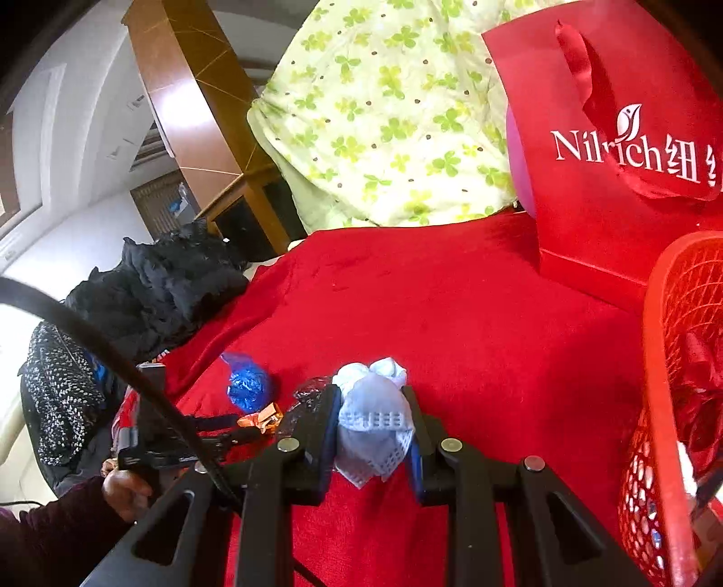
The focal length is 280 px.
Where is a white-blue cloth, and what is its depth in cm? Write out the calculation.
Position in the image: (375, 435)
Opposite edges: (338, 424), (412, 421)
Size in the image = sqrt((412 - 338)^2 + (424 - 421)^2) = 74 px
True size ≈ 2.7 cm
Distance from the camera = focal length * true size / size in the image = 280 * 2.7 / 74 = 10.2 cm
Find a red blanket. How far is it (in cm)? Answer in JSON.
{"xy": [523, 363], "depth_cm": 24.4}
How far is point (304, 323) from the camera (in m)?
0.557
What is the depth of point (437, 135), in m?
0.759
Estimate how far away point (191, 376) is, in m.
0.597
